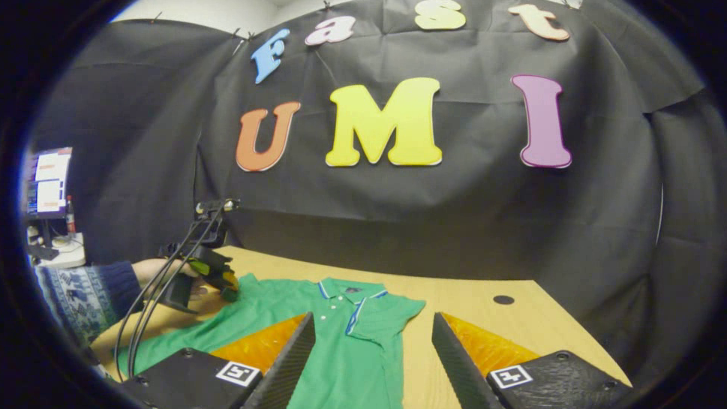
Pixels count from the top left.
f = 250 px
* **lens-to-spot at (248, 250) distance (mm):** 868
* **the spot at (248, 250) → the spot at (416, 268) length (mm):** 653
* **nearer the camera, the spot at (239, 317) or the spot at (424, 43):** spot at (239, 317)
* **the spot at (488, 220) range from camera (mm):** 559
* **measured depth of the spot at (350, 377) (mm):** 257
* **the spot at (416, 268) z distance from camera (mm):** 651
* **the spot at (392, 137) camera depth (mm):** 658
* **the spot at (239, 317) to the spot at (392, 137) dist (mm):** 637
